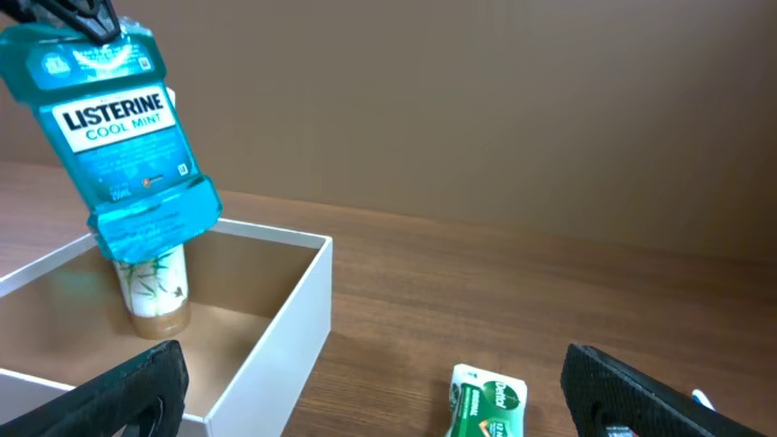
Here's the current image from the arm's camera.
- If only the left half of the picture were blacked out, would the box at (255, 315) be mostly blacked out too?
- Yes.
- Sharing only one half of the picture, left or right, which half would mostly leave out the bottle at (90, 86)?
- Right.
- Pushing the box at (255, 315) from its left side in the image, would it travel toward the edge or the middle of the photo?
- The middle.
- Starting from the middle of the photo, should the arm slide left or right to avoid the bottle at (90, 86)?
- Right.
